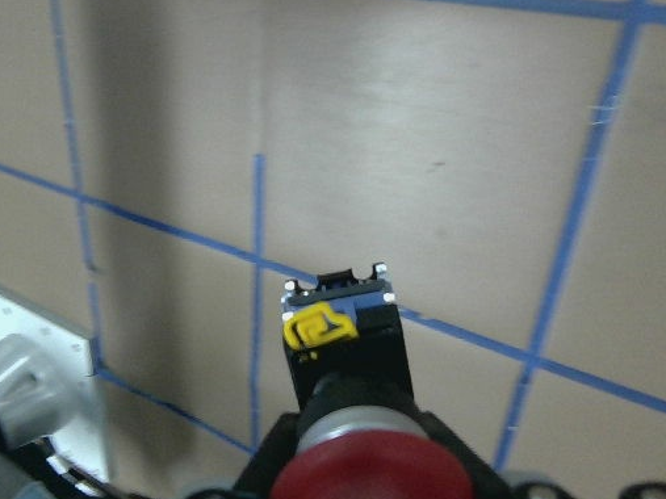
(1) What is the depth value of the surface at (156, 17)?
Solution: 49.1 cm.
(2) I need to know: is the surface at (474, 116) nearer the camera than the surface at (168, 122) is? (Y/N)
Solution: Y.
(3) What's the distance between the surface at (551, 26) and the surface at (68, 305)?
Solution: 64.2 cm.
